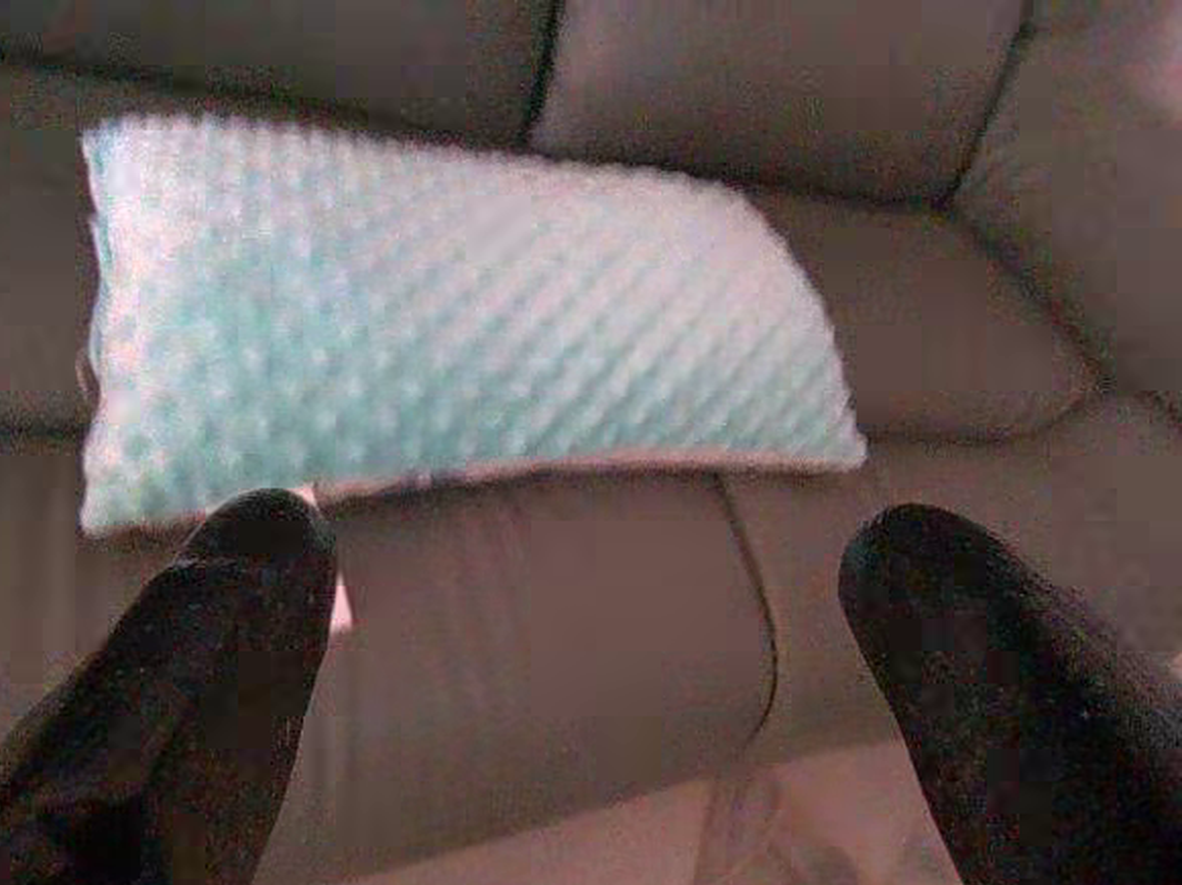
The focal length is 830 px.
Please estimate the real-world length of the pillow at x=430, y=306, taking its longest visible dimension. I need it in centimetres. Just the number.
40.1

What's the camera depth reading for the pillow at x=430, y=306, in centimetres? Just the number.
39.0

